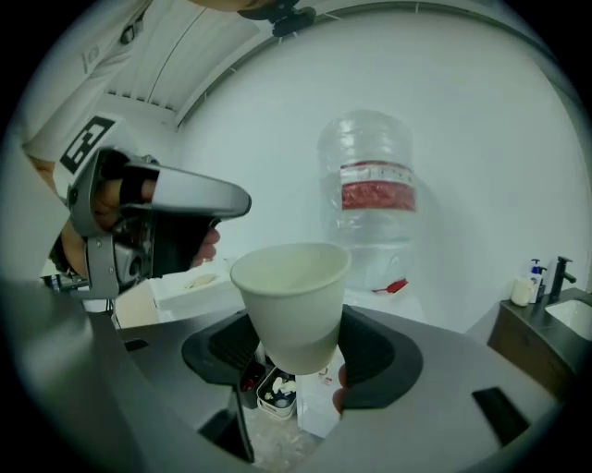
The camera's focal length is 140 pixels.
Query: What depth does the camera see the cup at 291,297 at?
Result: 0.055 m.
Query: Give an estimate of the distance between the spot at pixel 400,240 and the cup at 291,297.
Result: 0.278 m.
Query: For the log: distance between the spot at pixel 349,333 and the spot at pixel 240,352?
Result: 0.067 m.
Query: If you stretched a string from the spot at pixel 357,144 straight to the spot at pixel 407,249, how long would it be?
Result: 0.246 m.
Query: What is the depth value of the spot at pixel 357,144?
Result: 0.254 m.
